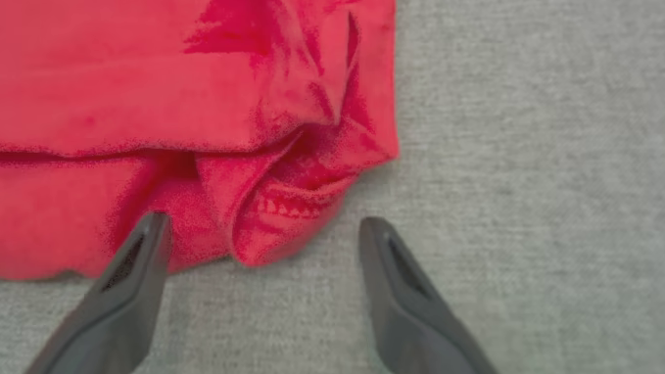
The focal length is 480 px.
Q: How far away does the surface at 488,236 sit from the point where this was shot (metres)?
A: Roughly 0.110 m.
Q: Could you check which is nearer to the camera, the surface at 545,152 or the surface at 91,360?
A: The surface at 91,360.
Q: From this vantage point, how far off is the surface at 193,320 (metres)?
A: Roughly 0.103 m.
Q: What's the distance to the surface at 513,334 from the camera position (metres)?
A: Roughly 0.100 m.
